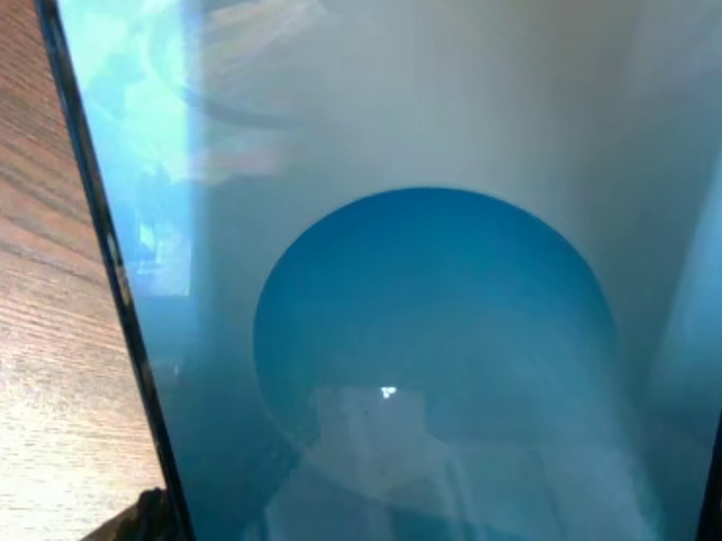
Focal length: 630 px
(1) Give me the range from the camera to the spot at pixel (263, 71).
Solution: ~3.0 inches
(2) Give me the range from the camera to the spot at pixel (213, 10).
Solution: ~2.9 inches
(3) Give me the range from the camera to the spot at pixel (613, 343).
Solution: ~2.9 inches
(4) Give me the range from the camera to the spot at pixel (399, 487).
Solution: ~3.3 inches
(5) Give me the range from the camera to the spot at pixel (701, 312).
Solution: ~2.8 inches
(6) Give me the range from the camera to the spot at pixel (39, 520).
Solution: ~12.0 inches
